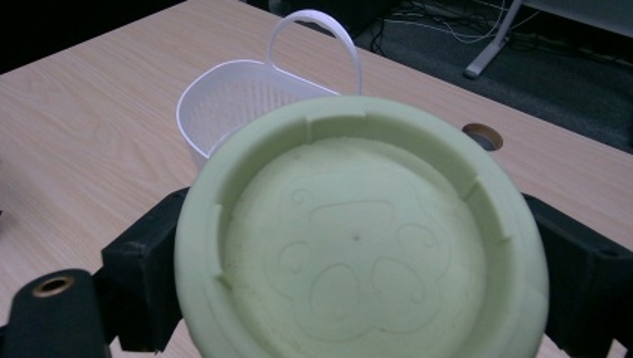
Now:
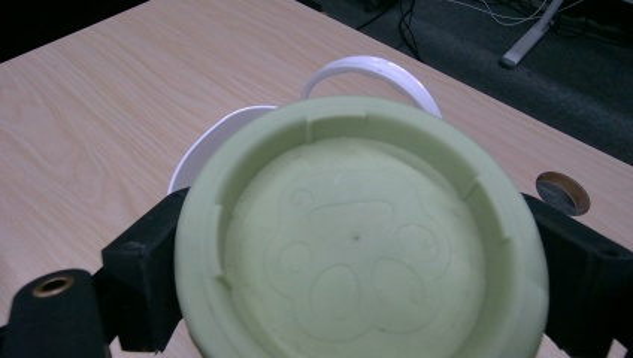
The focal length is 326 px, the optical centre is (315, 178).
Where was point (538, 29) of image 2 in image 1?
[495, 44]
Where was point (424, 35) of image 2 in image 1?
[394, 53]
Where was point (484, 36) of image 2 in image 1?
[448, 53]
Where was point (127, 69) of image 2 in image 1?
[133, 64]
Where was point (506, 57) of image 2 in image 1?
[469, 69]
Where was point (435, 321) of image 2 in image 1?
moved
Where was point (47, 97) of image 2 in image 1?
[68, 86]
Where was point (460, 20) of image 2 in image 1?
[426, 39]
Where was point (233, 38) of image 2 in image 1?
[219, 40]
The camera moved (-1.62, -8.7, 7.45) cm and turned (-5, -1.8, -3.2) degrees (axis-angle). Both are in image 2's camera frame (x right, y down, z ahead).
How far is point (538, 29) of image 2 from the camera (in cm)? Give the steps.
In image 1: (495, 44)
Lens distortion: small
Without the rotation = (495, 44) rotated by (5, 1.8, 3.2) degrees = (525, 18)
Shift in x = 525 - 538 = -13 px
Pixels from centre = 525 - 315 = 210 px
Depth = (focal length × move right - pixels from centre × move ahead) / shift = (326 × (-1.62) - 210 × 7.45) / (-13) = (-528.12 - 1564.5) / (-13) = -2092.62 / (-13) = 161.0 cm
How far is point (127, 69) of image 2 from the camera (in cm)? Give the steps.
In image 1: (133, 64)
Lens distortion: small
Without the rotation = (133, 64) rotated by (5, 1.8, 3.2) degrees = (147, 23)
Shift in y = 23 - 69 = -46 px
Pixels from centre = 23 - 178 = -155 px
Depth = (focal length × move down - pixels from centre × move ahead) / shift = (326 × (-8.7) - (-155) × 7.45) / (-46) = (-2836.2 - (-1154.75)) / (-46) = -1681.45 / (-46) = 36.6 cm
